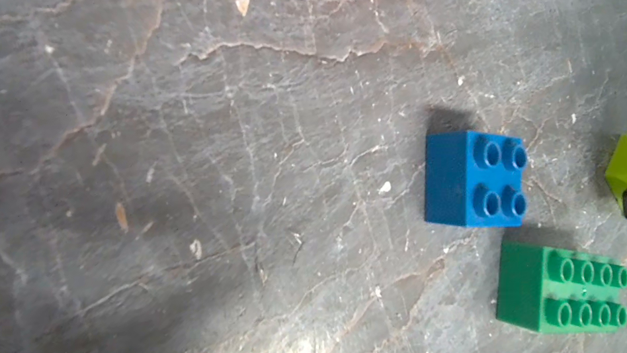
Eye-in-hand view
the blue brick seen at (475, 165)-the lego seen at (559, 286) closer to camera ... The blue brick.
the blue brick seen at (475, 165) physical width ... 3.7cm.
